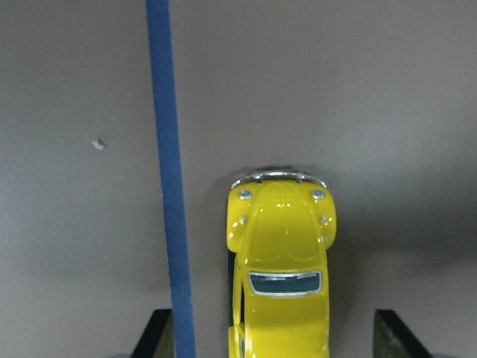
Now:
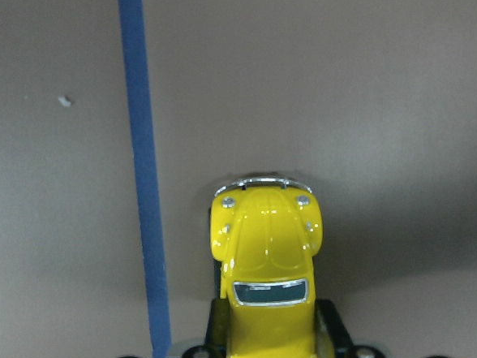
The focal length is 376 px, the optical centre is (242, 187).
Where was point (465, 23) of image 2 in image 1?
out of view
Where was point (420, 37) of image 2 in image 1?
[436, 80]
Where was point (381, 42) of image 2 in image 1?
[398, 85]
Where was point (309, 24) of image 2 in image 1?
[329, 69]
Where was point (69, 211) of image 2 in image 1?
[101, 246]
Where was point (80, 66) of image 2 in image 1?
[113, 111]
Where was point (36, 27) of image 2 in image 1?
[71, 75]
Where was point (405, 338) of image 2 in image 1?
hidden
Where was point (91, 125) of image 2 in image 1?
[122, 166]
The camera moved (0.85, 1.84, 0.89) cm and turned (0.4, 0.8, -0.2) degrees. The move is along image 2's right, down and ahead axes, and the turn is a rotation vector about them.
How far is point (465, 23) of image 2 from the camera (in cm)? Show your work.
Match in image 1: out of view, so can't triangulate
Depth ≈ 16.6 cm
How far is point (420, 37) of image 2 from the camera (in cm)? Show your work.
Match in image 1: (436, 80)
Lens distortion: small
With the camera's turn undone = (436, 80) rotated by (-0.4, -0.8, 0.2) degrees = (429, 84)
Disparity in y = 84 - 37 = 47 px
Pixels from centre = 84 - 187 = -103 px
Depth = (focal length · move down - pixels from centre · move ahead) / disparity = (376 · 1.84 - (-103) · 0.89) / 47 = (691.84 - (-91.67)) / 47 = 783.51 / 47 = 16.7 cm
